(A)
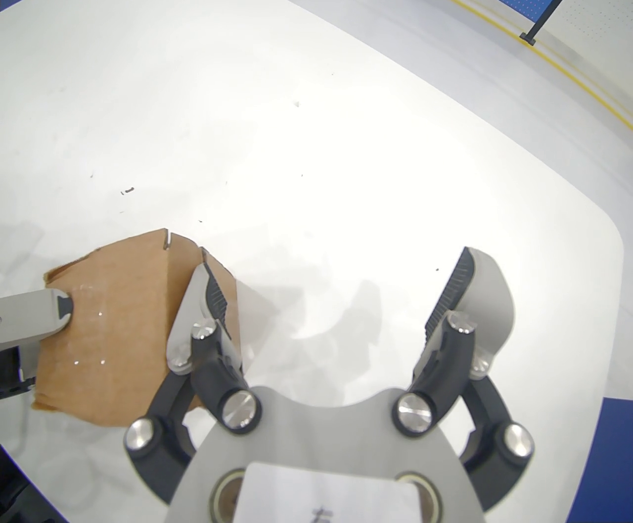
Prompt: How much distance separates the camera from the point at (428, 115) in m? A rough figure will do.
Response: 0.33

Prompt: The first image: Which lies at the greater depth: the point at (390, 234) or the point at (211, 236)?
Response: point at (390, 234)

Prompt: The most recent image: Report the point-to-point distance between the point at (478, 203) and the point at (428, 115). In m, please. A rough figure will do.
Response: 0.14

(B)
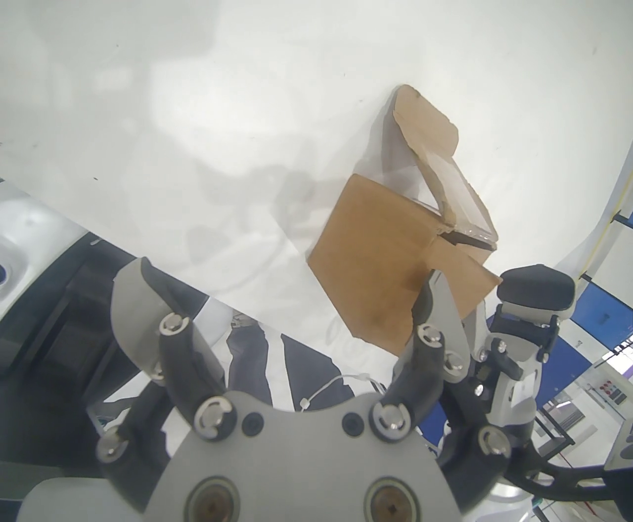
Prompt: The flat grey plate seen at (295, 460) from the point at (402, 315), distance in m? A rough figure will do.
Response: 0.11

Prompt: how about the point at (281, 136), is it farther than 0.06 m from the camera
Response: yes

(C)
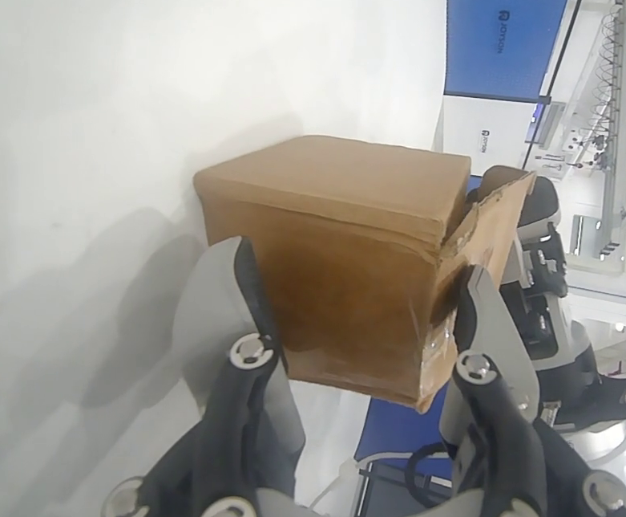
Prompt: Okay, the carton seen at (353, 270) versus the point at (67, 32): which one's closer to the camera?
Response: point at (67, 32)

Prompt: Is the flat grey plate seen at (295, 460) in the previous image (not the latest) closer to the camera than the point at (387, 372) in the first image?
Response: yes

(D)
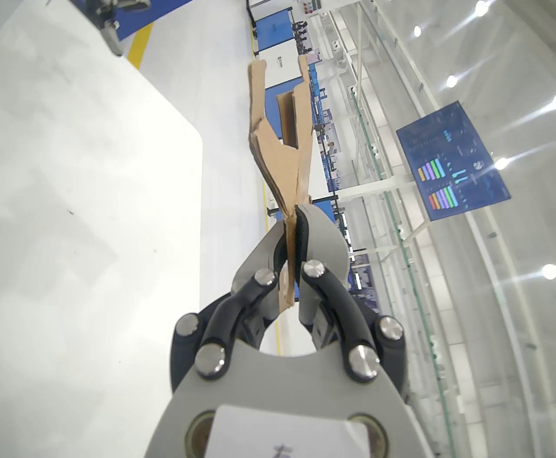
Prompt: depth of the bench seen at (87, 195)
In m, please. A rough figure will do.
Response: 0.41

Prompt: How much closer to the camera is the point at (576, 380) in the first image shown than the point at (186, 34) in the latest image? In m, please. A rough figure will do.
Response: 1.97

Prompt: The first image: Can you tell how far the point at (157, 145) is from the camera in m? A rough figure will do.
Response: 0.24

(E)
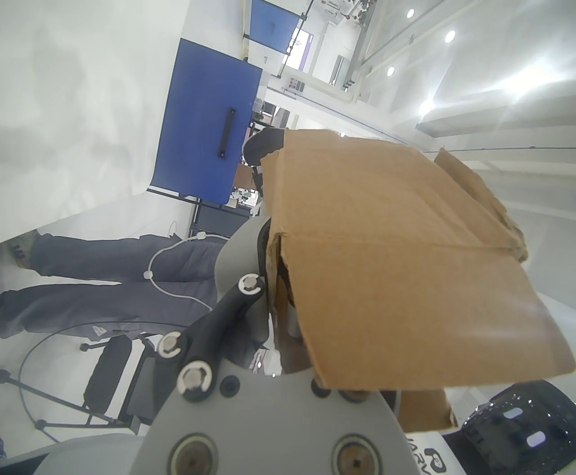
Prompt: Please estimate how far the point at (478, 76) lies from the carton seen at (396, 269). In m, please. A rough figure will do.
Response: 6.53

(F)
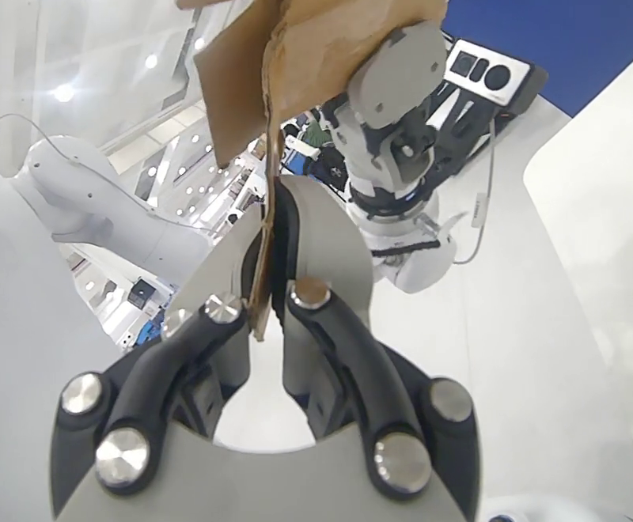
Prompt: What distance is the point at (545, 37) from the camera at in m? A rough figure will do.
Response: 1.17

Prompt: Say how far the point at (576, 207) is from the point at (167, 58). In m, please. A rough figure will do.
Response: 6.46

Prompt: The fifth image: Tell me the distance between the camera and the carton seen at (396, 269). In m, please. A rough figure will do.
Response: 0.07

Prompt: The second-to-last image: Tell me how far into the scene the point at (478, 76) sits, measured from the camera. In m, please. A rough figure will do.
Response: 3.99

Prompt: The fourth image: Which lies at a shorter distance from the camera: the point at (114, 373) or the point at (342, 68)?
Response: point at (114, 373)

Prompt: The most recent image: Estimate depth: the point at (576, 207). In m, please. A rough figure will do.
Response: 0.48

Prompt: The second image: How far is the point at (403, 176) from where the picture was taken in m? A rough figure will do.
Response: 0.19

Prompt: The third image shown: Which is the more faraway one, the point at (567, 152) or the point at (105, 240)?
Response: point at (567, 152)

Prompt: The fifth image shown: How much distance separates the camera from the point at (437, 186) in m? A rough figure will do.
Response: 0.10

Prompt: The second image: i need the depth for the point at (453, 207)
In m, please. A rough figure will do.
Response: 0.12

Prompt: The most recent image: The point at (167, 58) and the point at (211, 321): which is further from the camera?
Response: point at (167, 58)

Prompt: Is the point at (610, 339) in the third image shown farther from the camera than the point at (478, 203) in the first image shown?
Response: yes

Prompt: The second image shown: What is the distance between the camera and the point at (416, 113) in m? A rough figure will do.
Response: 0.15

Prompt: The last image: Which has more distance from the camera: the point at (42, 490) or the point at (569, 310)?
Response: point at (569, 310)

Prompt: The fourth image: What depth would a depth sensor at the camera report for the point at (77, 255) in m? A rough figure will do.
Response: 0.37

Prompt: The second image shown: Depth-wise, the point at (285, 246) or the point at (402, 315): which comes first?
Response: point at (402, 315)

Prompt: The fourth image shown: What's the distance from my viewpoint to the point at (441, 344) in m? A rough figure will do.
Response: 4.42

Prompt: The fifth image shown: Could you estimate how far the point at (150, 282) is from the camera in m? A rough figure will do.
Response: 0.81

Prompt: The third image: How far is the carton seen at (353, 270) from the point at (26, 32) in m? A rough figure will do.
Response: 0.09

